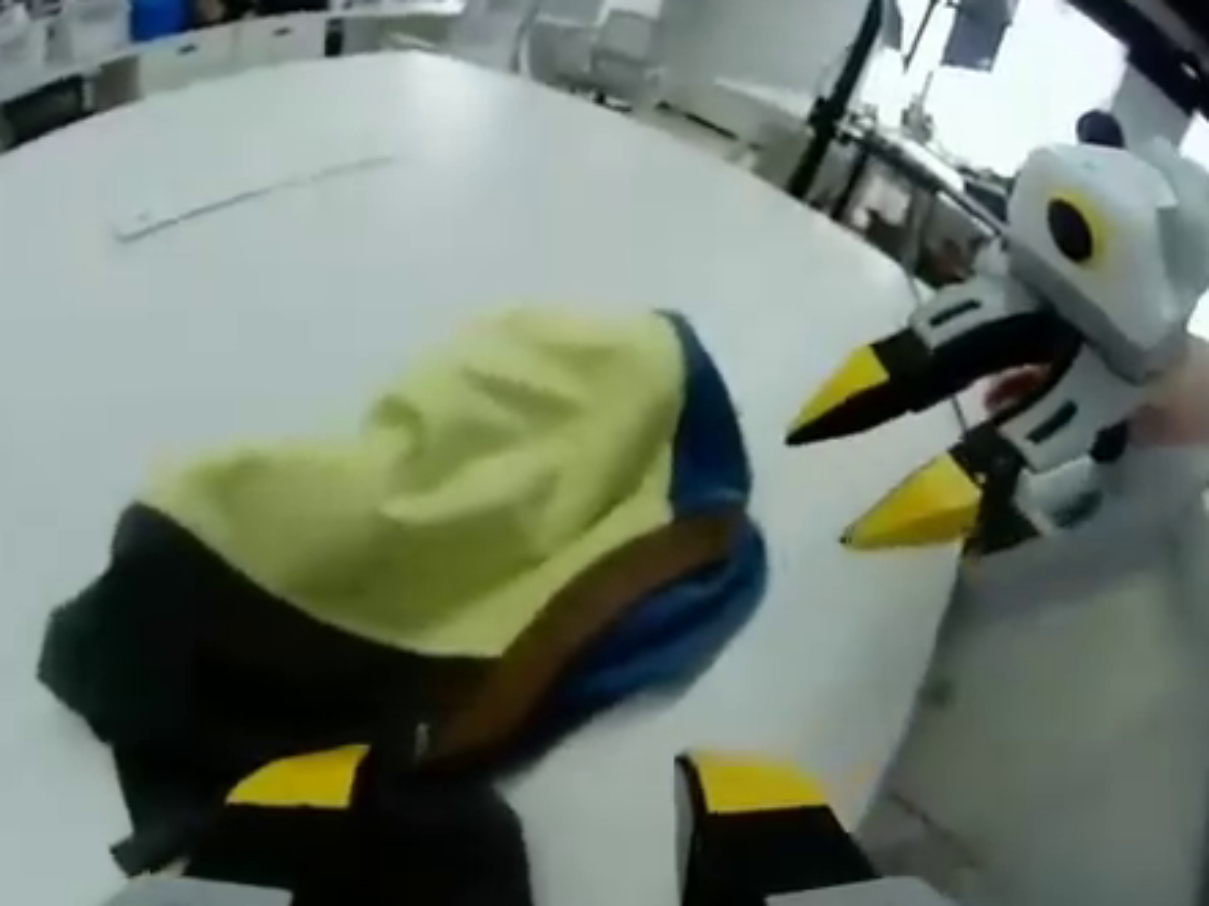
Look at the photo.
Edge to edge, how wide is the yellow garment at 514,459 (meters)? about 0.088m
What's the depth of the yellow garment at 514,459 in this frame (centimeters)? about 19.5cm
